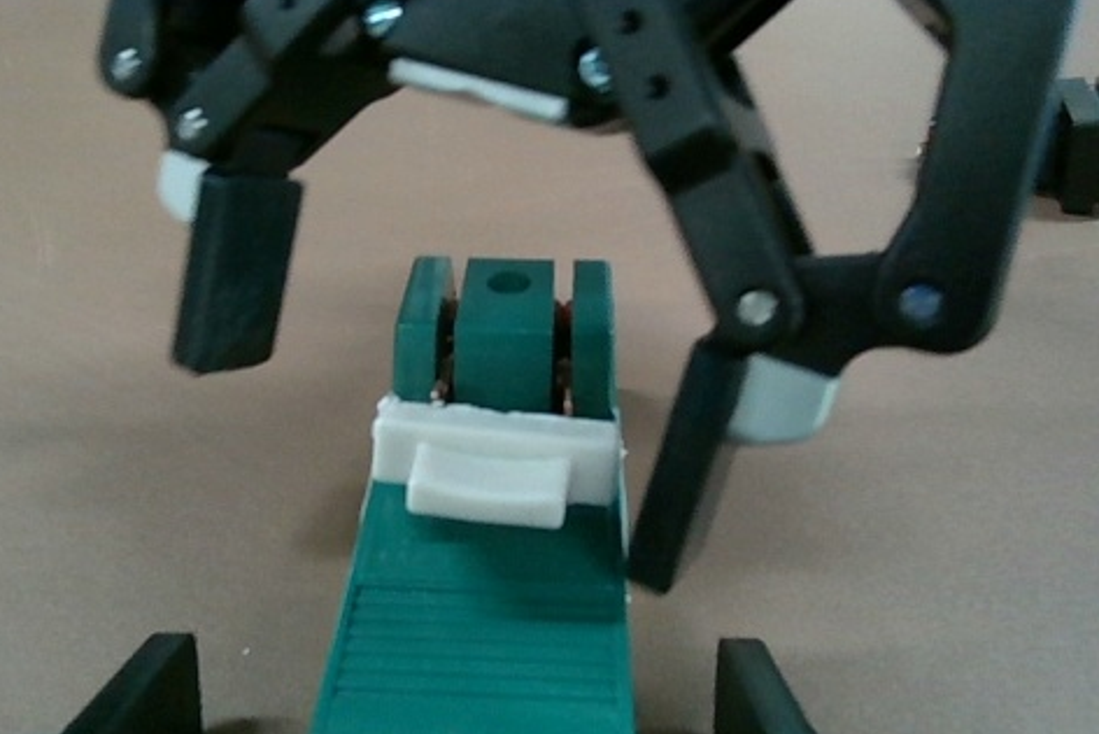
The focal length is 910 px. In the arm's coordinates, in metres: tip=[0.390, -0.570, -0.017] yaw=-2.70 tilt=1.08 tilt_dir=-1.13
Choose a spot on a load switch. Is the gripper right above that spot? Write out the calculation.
Load switch: at (485, 648)
Going straight down, the gripper lands at: (455, 693)
Offset right in the picture ≈ 0.007 m
Offset up in the picture ≈ -0.020 m (as if seen from straight overhead; perspective puts the point's pixel above the landing spot)
Picture right, in the arm's axes = (cos(yaw), sin(yaw)) = (cos(-2.70), sin(-2.70)) = (-0.904, -0.427)
Picture up, in the arm's axes = (-sin(yaw), cos(yaw)) = (0.427, -0.904)
Move = offset right * picture right + offset up * picture up = 0.007 * (-0.904, -0.427) + (-0.020) * (0.427, -0.904) = (-0.015, 0.015) m
New position = tip + move = (0.390, -0.570) + (-0.015, 0.015) = (0.375, -0.555) m
Distance to move = sqrt((-0.015)^2 + 0.015^2) = 0.021 m
Lined up (within 0.02 m)? 0.021 >= 0.02, so no
